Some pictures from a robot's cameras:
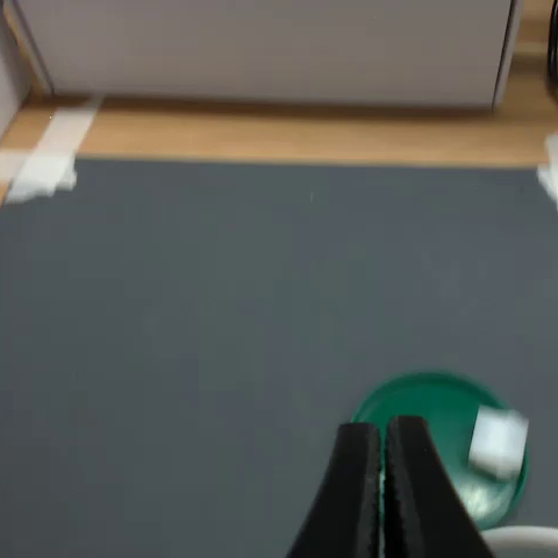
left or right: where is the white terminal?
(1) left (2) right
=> 2
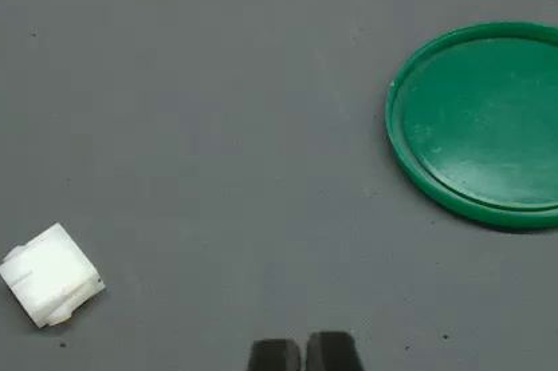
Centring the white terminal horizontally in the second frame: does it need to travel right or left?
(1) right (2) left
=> 1
